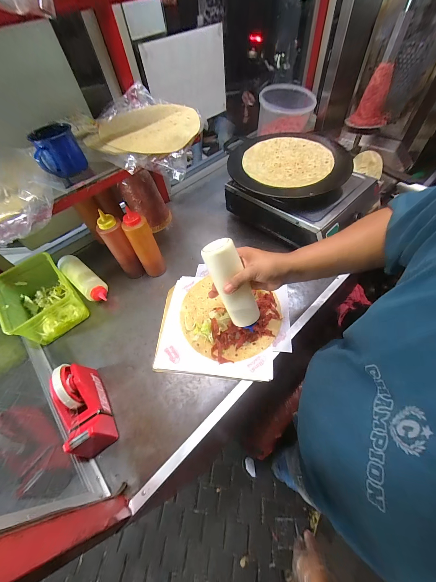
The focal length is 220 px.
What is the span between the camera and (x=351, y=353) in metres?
0.312

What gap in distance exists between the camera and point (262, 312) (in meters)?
0.538

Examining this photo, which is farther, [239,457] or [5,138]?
[239,457]

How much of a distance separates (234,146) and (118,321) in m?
0.625

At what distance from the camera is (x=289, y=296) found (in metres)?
0.570

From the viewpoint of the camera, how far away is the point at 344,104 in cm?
102.9

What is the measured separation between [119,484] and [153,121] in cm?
71.8

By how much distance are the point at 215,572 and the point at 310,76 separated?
2.589 m

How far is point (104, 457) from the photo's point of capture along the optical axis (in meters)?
0.413

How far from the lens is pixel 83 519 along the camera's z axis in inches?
10.76

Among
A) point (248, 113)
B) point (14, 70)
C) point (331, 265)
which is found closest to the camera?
point (331, 265)

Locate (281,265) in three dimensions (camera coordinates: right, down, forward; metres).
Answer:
(0.113, -0.045, 0.396)

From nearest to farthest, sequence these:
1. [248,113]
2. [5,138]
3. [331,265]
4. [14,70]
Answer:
[331,265] < [14,70] < [5,138] < [248,113]

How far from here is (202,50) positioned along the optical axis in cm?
64.0

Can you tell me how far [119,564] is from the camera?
3.421ft

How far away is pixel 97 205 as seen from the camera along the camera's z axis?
2.239 ft

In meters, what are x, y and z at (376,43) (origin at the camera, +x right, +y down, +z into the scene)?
(0.527, -0.821, 0.741)

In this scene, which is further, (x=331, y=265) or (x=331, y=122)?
(x=331, y=122)

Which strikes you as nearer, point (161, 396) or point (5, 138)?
point (161, 396)

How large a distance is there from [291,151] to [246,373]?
0.660 meters

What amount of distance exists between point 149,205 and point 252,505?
1467mm

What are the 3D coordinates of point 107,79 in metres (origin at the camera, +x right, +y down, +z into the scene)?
(-0.286, -0.549, 0.579)

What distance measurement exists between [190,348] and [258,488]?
3.666 ft
